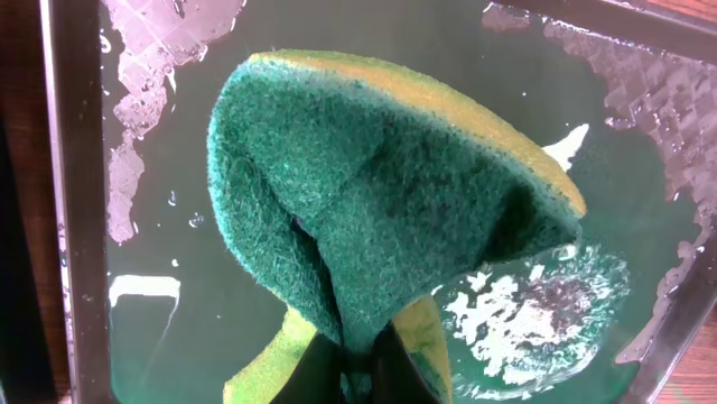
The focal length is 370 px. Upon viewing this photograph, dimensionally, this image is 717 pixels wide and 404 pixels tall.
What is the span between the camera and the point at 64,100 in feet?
0.487

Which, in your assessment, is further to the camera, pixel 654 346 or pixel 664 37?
pixel 654 346

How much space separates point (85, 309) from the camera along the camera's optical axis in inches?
7.23

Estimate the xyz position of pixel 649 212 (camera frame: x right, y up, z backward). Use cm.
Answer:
(19.1, -0.6, -23.6)

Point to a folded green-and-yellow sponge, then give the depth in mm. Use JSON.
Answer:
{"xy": [381, 213], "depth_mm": 69}

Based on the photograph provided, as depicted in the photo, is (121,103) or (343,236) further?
(121,103)

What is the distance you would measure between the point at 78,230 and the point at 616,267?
321 millimetres

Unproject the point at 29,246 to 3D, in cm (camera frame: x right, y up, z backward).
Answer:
(-16.0, -2.1, -17.5)

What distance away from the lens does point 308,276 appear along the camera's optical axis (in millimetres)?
74

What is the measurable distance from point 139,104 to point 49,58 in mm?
33

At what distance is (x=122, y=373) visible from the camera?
0.208 metres

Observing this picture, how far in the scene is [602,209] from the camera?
22.8 cm

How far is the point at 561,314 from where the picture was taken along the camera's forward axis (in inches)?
10.01

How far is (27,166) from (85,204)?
2.9cm

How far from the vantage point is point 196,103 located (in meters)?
0.167

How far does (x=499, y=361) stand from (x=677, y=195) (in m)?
0.162

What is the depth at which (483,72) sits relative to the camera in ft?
0.605
